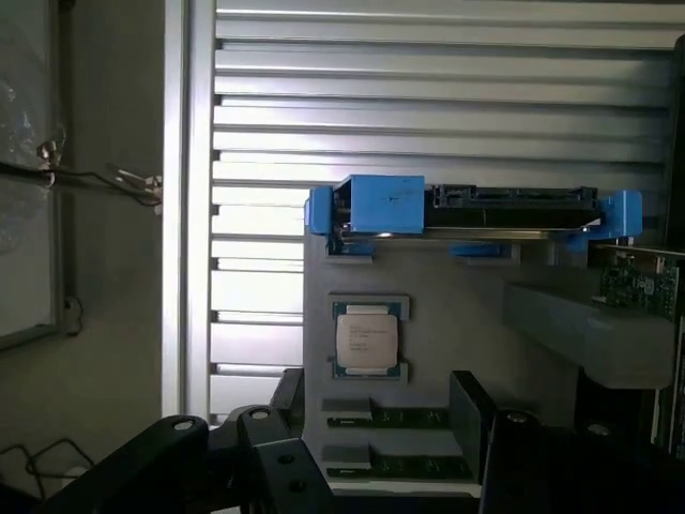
how far is the cpu located at 366,339 from the green expansion card located at 641,286 in real life
=> That's roughly 0.169 m.
I want to know how far the green expansion card located at 641,286 is from the camera.
=> That's 0.242 m.
So how far away from us is the cpu located at 366,339 in this picture?
=> 0.292 m, roughly.
Distance from camera: which is greater, the spot at 247,30 or the spot at 532,205?
=> The spot at 247,30, I'd say.
Estimate, in the real 3D scene, the distance from the spot at 247,30 to the spot at 513,21.
=> It comes to 0.191 m.
